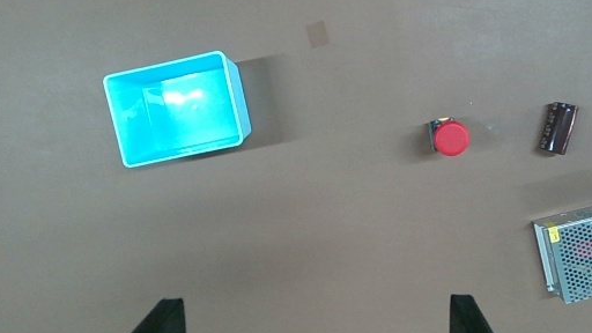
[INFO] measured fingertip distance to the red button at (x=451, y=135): 35.6 cm.
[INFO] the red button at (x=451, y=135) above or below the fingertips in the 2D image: Above.
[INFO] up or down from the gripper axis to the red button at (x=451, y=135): Up.
